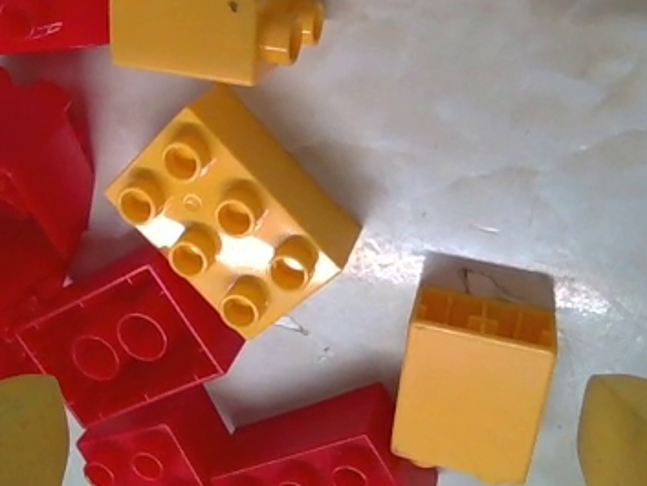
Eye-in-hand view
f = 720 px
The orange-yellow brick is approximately 31 mm in width.
